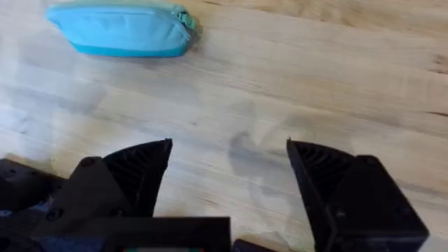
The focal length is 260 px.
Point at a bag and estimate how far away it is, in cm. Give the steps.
Pixel: (120, 29)
Endpoints: (59, 28), (198, 28)
Size in the image = 198 - 59 = 139 px
Actual size ≈ 22.6 cm
Distance = focal length * actual size / size in the image = 260 * 22.6 / 139 = 42.3 cm
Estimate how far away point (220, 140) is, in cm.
43.9
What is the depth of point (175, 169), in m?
0.454
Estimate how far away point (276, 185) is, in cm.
42.2
